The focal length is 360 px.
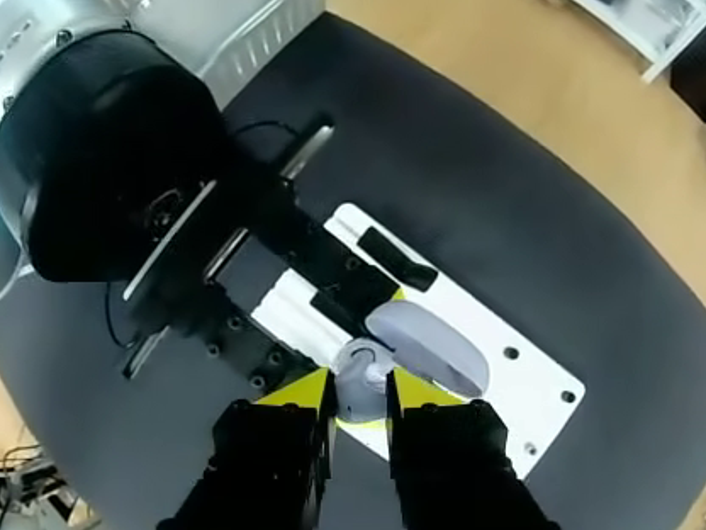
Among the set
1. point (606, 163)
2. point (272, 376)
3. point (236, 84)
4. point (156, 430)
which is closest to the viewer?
point (272, 376)

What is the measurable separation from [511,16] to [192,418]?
177.3 centimetres

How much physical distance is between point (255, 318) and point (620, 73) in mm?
1840

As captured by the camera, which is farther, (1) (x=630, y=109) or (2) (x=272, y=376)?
(1) (x=630, y=109)

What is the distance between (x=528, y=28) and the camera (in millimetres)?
1199

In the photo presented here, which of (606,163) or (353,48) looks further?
(606,163)

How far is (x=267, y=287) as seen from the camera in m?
0.31

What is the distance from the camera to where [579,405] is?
28.7 cm

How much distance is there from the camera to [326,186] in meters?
0.33

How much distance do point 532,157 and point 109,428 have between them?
533mm

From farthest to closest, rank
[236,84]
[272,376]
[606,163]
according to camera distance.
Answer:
[606,163] > [236,84] > [272,376]

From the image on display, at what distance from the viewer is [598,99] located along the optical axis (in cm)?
114.1

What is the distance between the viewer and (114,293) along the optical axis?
312mm

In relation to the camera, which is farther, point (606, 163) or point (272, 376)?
point (606, 163)

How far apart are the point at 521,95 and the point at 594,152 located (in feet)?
1.19

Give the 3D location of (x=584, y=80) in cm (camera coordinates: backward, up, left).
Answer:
(-115.5, 78.0, -98.7)

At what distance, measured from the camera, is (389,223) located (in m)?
0.32

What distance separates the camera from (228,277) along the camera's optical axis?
1.028ft

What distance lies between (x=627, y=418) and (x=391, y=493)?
26.5 centimetres

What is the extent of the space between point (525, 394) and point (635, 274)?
7.32 inches

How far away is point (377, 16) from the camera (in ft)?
3.99

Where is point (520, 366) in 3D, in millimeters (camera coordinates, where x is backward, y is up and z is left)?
(-290, -93, -148)

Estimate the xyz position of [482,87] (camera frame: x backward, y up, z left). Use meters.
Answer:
(-1.156, 0.656, -0.478)
